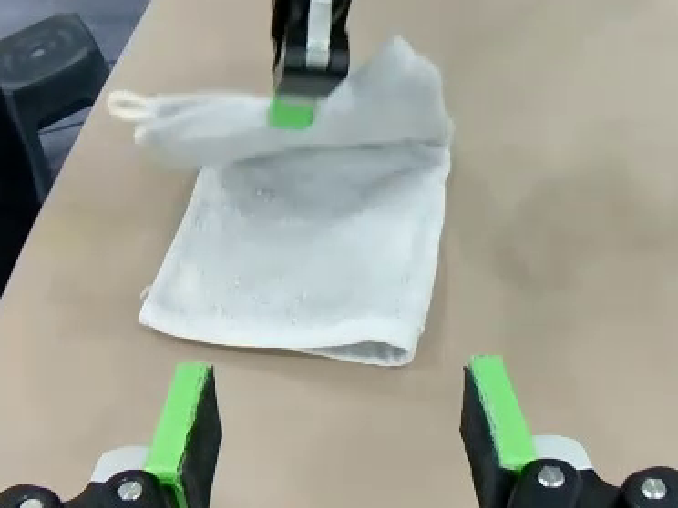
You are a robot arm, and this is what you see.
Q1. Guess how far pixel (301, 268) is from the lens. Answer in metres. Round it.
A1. ~0.43 meters.

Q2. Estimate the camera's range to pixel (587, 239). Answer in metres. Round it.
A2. ~0.44 meters.

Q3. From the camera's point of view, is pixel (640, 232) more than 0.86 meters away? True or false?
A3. False.

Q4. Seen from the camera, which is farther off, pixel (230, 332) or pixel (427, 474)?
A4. Pixel (230, 332).

